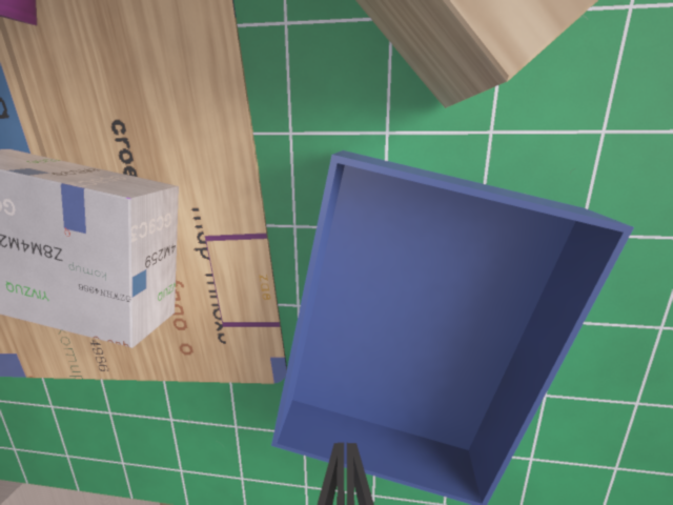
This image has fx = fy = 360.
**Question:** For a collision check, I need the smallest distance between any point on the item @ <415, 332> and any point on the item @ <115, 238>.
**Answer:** 0.08 m.

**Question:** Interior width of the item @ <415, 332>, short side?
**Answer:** 0.12 m.

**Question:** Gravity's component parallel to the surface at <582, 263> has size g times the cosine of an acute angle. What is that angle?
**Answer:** 0 degrees.

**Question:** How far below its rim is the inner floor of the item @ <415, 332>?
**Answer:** 0.04 m.

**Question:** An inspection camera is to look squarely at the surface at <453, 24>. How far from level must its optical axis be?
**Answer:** 0 degrees.

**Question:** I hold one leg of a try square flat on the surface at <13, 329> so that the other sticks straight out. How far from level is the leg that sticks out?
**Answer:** 90 degrees.

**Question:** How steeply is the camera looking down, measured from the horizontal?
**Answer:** 70 degrees.

